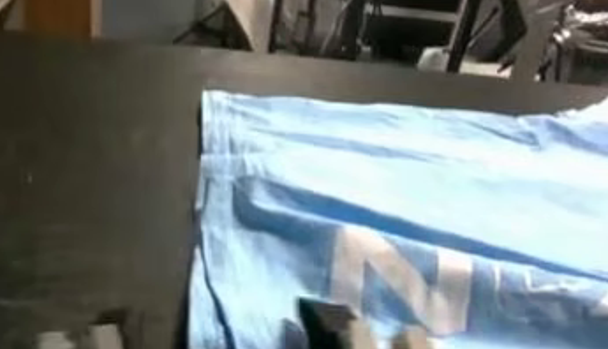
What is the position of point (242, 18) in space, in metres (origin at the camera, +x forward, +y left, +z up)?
(3.213, 0.351, 0.865)

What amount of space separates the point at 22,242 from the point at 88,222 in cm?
3.6

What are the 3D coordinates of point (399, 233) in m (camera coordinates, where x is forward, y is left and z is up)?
(0.323, -0.049, -0.032)

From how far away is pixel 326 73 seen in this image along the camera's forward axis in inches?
22.65

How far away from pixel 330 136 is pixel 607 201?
185 mm

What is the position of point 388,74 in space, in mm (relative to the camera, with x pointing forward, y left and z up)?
(603, -81, 99)

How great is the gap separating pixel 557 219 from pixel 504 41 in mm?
2964

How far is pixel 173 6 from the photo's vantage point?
4.396m

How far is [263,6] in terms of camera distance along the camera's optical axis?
3480 millimetres

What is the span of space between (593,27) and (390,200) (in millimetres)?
1544

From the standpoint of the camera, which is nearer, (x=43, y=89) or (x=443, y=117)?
(x=43, y=89)

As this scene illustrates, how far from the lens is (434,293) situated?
0.876 ft

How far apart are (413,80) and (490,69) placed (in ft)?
8.055

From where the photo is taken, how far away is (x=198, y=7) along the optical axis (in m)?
3.952

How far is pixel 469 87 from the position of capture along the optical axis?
61.4cm

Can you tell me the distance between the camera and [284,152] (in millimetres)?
381

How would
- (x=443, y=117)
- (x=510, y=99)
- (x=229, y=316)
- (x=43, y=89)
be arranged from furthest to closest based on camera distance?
1. (x=510, y=99)
2. (x=443, y=117)
3. (x=43, y=89)
4. (x=229, y=316)

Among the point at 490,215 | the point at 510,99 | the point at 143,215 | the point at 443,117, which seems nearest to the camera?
the point at 143,215

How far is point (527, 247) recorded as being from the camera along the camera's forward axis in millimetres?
341

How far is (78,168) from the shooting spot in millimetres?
325

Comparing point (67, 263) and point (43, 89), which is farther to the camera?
point (43, 89)

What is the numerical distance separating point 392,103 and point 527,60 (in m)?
1.456

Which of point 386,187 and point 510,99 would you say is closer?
point 386,187
